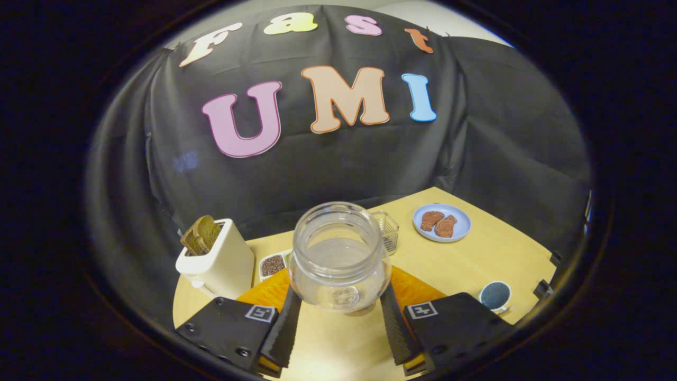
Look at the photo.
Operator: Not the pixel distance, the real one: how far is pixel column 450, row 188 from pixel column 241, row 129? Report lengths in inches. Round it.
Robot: I get 44 in.
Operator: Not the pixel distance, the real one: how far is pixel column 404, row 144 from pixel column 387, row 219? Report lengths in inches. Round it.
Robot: I get 19 in.
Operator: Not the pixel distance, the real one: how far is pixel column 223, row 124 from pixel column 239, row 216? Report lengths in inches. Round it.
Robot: I get 16 in.
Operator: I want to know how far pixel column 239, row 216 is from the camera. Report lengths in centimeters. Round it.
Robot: Pixel column 239, row 216 sits about 60 cm away.
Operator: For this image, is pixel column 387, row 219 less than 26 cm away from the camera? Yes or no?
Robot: No
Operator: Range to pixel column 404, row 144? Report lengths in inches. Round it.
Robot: Looks like 29 in.
